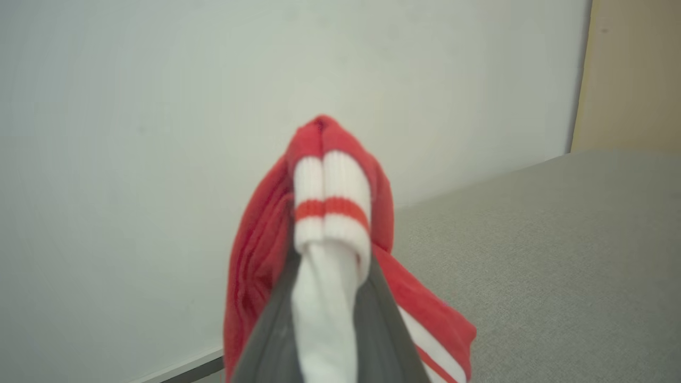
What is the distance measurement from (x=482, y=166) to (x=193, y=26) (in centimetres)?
77.8

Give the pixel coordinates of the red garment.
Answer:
(255,255)

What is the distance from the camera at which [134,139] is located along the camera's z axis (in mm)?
422

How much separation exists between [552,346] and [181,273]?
1.969 feet

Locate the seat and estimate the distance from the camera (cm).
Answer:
[558, 239], 37.2 cm

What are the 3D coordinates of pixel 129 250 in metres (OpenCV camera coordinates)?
(-0.391, 0.072, 0.470)

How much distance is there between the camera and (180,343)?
57.0 cm

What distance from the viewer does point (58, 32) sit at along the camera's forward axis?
13.44 inches

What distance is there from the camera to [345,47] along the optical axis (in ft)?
1.680

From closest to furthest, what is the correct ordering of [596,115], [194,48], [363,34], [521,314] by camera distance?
1. [521,314]
2. [194,48]
3. [363,34]
4. [596,115]

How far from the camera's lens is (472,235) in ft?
1.346

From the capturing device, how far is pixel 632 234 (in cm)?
34.8

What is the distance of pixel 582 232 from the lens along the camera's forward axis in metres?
0.373

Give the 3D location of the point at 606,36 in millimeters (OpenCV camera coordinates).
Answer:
(642, -425, 584)

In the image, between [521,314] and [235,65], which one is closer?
[521,314]

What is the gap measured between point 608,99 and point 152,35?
0.996m

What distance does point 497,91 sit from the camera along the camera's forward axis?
2.293ft

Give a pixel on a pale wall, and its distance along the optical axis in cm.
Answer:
[159,106], 42.3 cm

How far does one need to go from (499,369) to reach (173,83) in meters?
0.588
